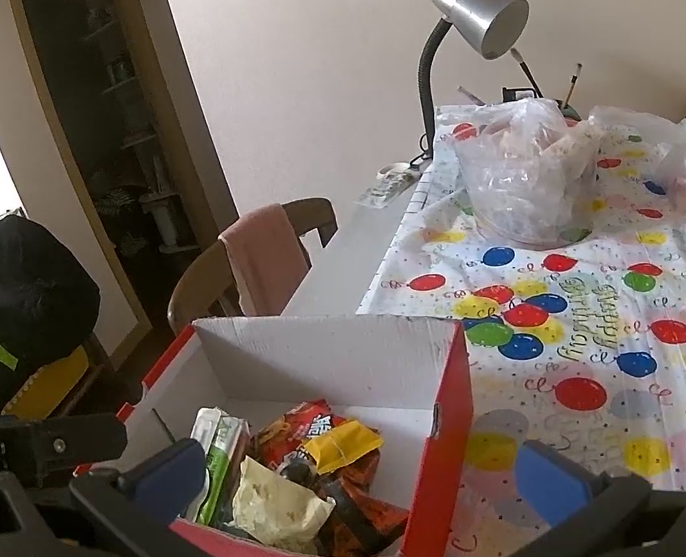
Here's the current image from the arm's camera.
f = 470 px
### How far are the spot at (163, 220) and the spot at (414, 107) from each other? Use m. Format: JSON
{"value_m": 2.491}

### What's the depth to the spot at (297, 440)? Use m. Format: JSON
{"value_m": 0.398}

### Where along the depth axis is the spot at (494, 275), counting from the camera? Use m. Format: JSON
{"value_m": 0.603}

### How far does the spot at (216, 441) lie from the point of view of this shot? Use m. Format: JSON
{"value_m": 0.373}

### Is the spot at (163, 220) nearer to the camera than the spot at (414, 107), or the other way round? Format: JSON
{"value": "spot at (414, 107)"}

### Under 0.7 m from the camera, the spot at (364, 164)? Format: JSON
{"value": false}

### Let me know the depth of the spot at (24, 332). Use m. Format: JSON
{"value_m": 1.430}

